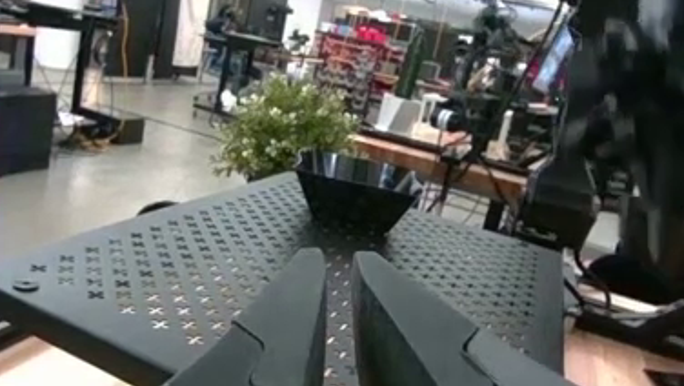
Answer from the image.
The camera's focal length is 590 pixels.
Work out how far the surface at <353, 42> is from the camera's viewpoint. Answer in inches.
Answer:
Close to 194.3 in.
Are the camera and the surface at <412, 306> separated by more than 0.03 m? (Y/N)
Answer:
Y
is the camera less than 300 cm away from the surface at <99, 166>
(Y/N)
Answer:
N
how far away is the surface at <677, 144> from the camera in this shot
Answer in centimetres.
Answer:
42.2 cm.
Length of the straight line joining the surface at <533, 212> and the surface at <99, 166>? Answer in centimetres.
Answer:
Best guess: 367.7 cm.
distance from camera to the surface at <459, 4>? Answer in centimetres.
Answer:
Roughly 492.9 cm.
